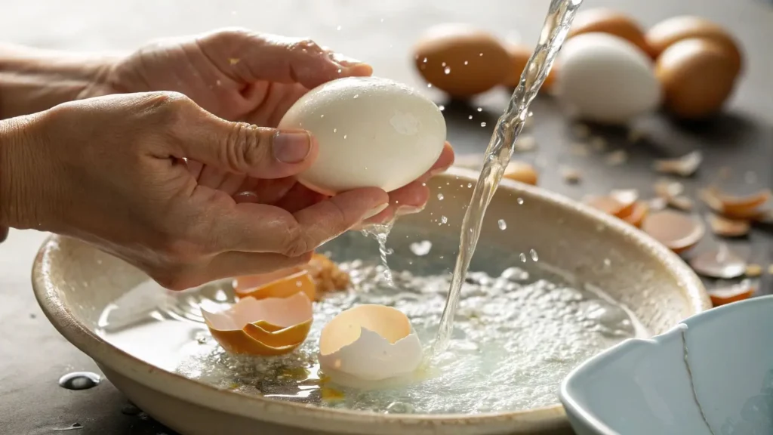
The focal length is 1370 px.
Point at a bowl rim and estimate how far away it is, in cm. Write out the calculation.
Pixel: (319, 412)
Opposite edges: (78, 347), (704, 297)
Span in the image = √((704 − 78)² + (347 − 297)²) = 628 px
Real span ≈ 20.5 cm
Depth = focal length × real span ÷ span in the image = 1370 × 20.5 ÷ 628 = 44.7 cm
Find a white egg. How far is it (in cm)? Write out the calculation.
Pixel: (368, 133)
Opposite edges: (278, 125), (444, 136)
Span in the image = √((444 − 278)² + (136 − 125)²) = 166 px
Real span ≈ 6.1 cm
Depth = focal length × real span ÷ span in the image = 1370 × 6.1 ÷ 166 = 50.3 cm
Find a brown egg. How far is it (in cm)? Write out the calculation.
Pixel: (460, 60)
Opposite edges: (414, 50), (508, 69)
Span in the image = √((508 − 414)² + (69 − 50)²) = 96 px
Real span ≈ 6.1 cm
Depth = focal length × real span ÷ span in the image = 1370 × 6.1 ÷ 96 = 87.1 cm
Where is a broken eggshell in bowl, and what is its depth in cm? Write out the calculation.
Pixel: (262, 324)
Opposite edges: (210, 331), (312, 317)
Span in the image = √((312 − 210)² + (331 − 317)²) = 103 px
Real span ≈ 4.0 cm
Depth = focal length × real span ÷ span in the image = 1370 × 4.0 ÷ 103 = 53.2 cm
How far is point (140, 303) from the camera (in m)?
0.56
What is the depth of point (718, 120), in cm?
89.9
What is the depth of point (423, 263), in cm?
61.0
